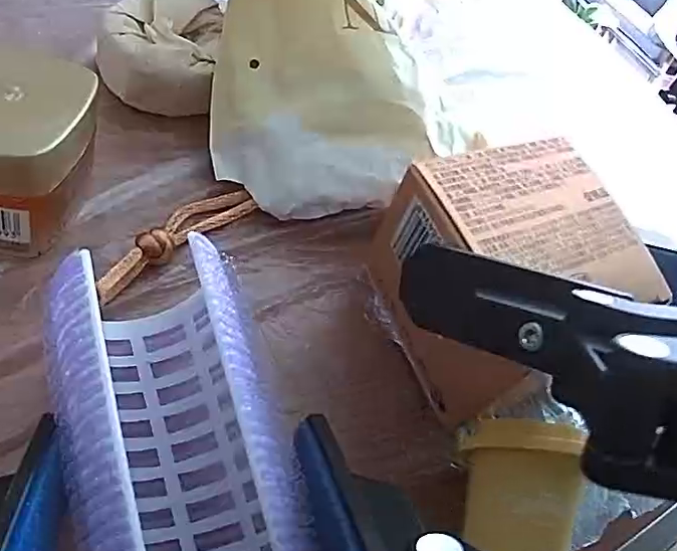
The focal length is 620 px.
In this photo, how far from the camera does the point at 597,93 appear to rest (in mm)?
356

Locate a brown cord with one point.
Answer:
(167, 234)

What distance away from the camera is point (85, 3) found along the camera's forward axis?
22.5cm

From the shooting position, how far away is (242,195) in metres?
0.179

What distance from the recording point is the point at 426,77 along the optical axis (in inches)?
7.37

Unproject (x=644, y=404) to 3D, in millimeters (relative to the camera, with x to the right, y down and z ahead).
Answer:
(43, 17, 76)

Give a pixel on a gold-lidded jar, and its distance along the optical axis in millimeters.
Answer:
(1, 154), 117 millimeters

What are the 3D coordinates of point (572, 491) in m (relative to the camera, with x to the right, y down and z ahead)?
(0.055, 0.047, 0.127)

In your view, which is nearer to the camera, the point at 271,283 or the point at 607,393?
the point at 607,393

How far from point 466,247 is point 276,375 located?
0.055 metres

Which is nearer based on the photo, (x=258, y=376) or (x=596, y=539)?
(x=258, y=376)

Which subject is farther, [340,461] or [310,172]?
[310,172]

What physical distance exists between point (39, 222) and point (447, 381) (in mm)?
106

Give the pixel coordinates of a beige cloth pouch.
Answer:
(162, 58)

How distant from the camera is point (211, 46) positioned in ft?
0.623

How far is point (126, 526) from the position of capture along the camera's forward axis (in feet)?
0.265

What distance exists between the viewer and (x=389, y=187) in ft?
0.574

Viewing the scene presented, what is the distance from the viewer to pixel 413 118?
0.174 m

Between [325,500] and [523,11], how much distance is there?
0.410 metres

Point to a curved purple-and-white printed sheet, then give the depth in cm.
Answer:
(172, 425), 9.6 cm

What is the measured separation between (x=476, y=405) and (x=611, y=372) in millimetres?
61
